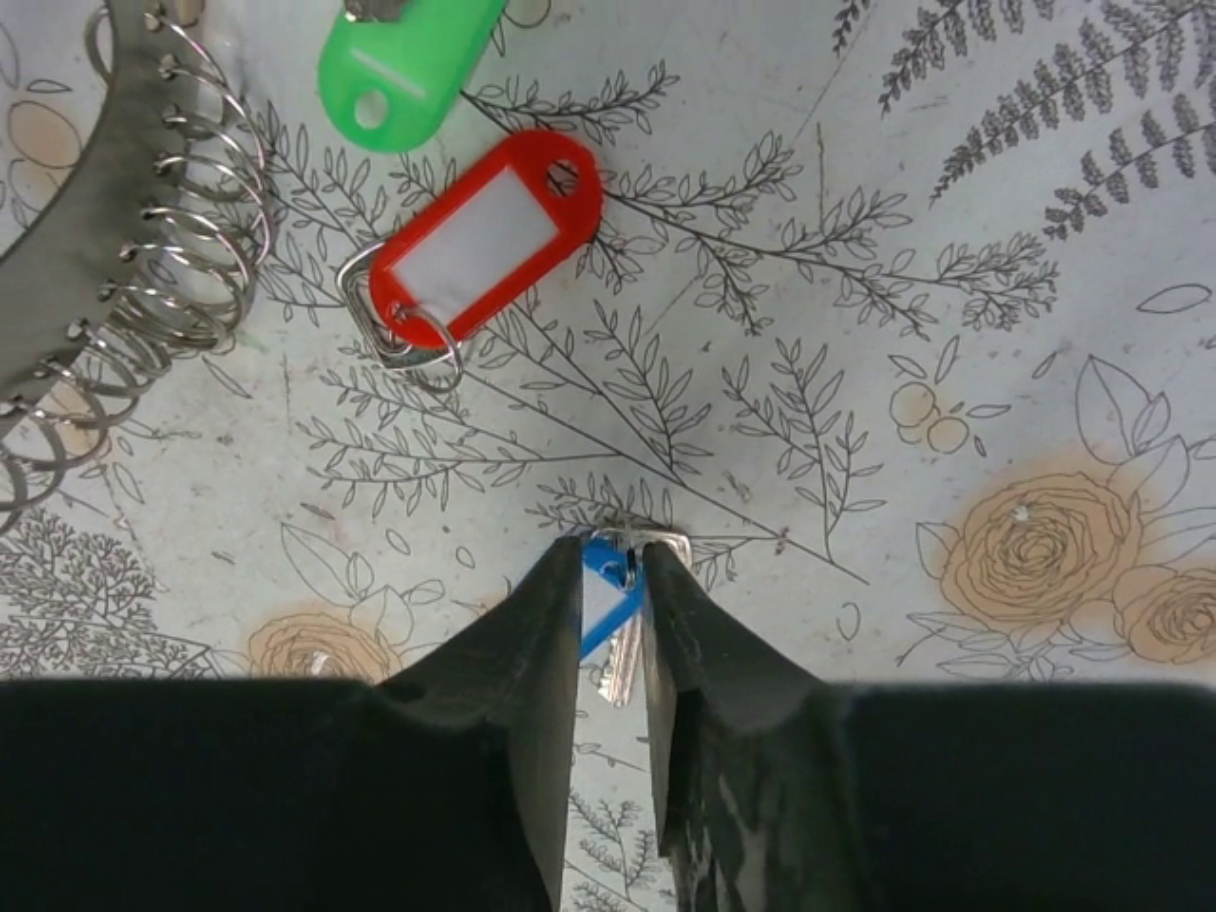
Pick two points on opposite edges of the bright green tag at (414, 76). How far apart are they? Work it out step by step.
Real size ≈ 2.4 cm
Edge pixels: (320, 76), (468, 76)
Size in pixels = 468 - 320 = 148 px
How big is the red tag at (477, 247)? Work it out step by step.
Real size ≈ 4.9 cm
Edge pixels: (386, 326), (589, 153)
Size in pixels = sqrt((589 - 386)^2 + (326 - 153)^2) = 267 px
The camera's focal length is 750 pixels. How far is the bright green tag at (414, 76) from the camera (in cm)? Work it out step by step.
Distance from the camera = focal length * real size / size in pixels = 750 * 2.4 / 148 = 12.2 cm
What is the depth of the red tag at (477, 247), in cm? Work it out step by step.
Distance from the camera = focal length * real size / size in pixels = 750 * 4.9 / 267 = 13.8 cm
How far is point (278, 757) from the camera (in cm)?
3.2
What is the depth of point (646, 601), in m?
0.13
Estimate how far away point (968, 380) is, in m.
0.14
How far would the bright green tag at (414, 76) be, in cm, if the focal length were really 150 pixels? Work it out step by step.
Distance from the camera = focal length * real size / size in pixels = 150 * 2.4 / 148 = 2.4 cm
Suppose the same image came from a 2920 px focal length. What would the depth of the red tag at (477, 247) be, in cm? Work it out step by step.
Distance from the camera = focal length * real size / size in pixels = 2920 * 4.9 / 267 = 53.6 cm
